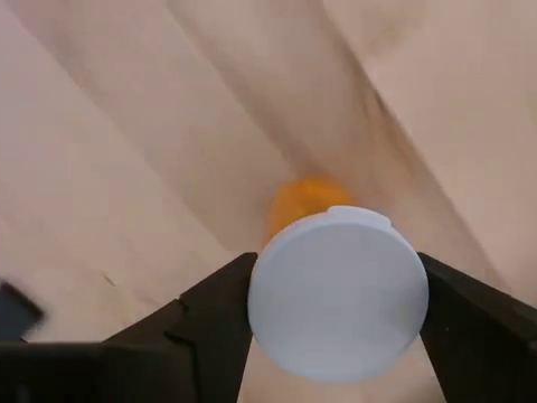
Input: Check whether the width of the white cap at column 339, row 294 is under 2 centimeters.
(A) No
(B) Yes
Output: (A)
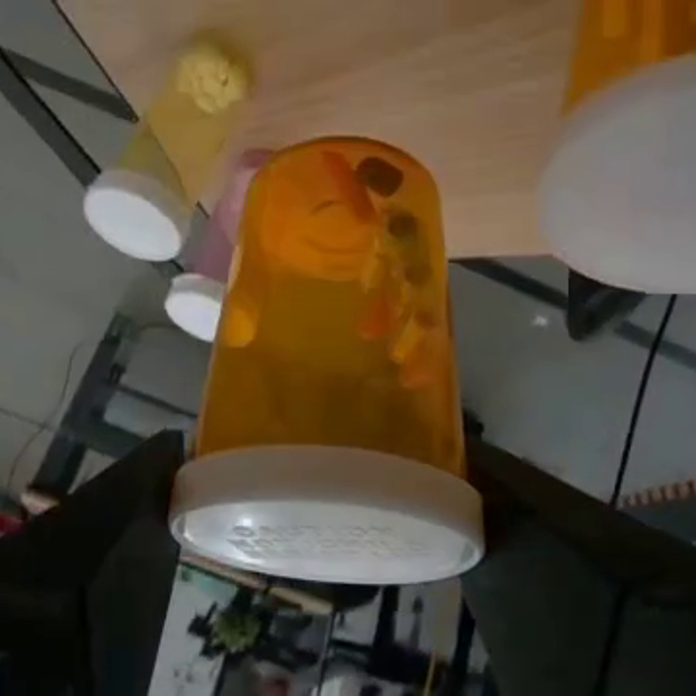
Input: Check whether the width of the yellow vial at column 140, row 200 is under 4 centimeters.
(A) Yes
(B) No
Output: (A)
